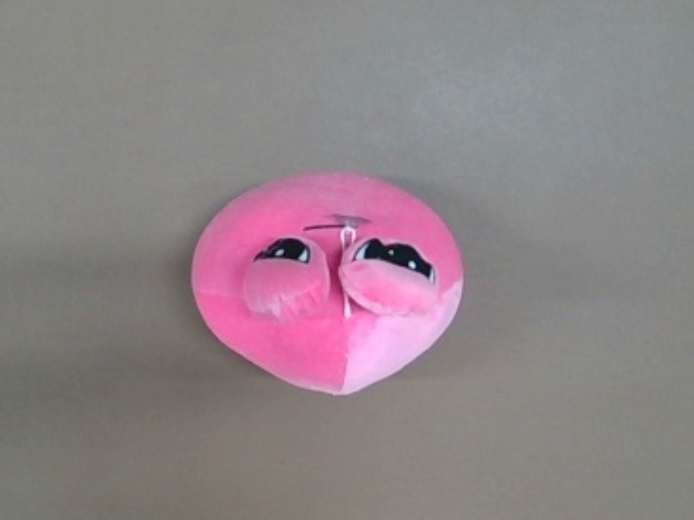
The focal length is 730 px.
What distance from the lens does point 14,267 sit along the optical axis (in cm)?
58.9

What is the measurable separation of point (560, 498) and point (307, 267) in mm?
360

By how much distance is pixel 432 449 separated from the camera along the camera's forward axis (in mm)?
616

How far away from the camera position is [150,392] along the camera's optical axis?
0.605 m

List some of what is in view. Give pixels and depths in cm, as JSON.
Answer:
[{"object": "toy", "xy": [329, 278], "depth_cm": 43.4}]

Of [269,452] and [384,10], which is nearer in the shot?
[384,10]

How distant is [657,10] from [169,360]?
472 mm

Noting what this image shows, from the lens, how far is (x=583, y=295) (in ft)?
1.972

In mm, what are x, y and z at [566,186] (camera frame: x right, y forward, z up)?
(173, 589, 58)

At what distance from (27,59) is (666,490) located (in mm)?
634

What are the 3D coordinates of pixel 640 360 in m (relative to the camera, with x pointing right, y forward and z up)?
(0.241, 0.609, -0.083)

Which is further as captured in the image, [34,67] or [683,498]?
[683,498]

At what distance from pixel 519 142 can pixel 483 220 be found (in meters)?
0.066

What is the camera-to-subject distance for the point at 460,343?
1.982ft

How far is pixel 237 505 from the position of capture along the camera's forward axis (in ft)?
2.034

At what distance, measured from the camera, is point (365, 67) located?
0.573 m

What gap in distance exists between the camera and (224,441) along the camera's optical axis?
612 millimetres
